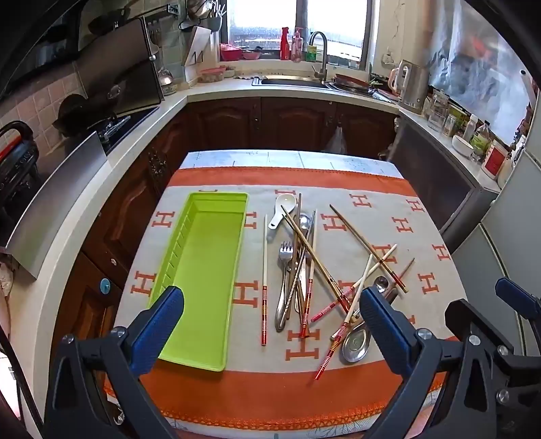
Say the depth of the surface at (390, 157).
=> Maybe 101.7 cm.
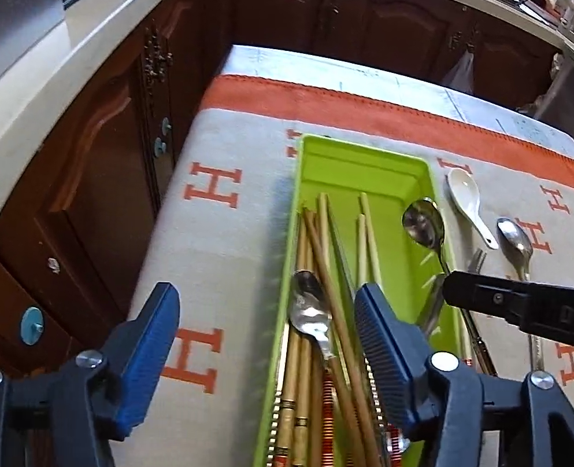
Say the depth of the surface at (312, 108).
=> Maybe 38.9 cm.
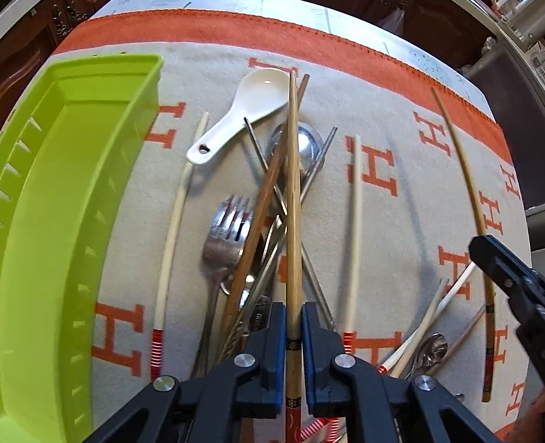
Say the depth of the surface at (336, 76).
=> Maybe 22.2 cm.
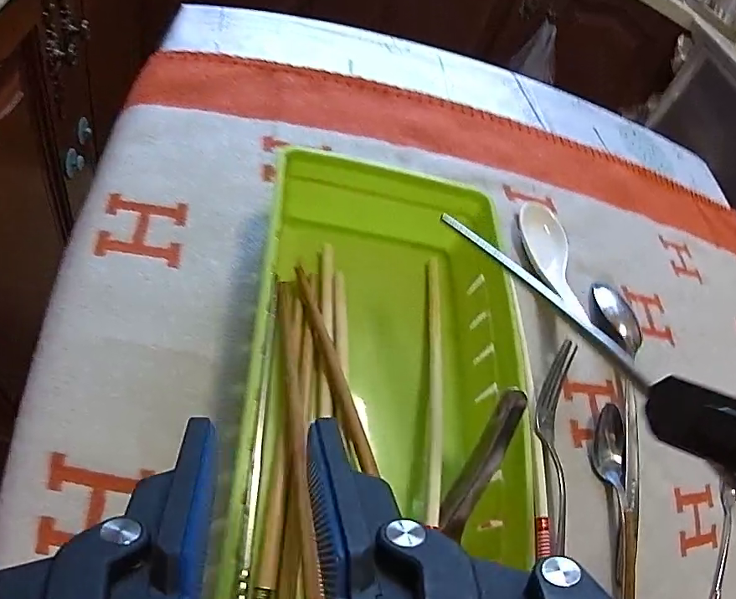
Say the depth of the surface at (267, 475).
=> Maybe 20.2 cm.
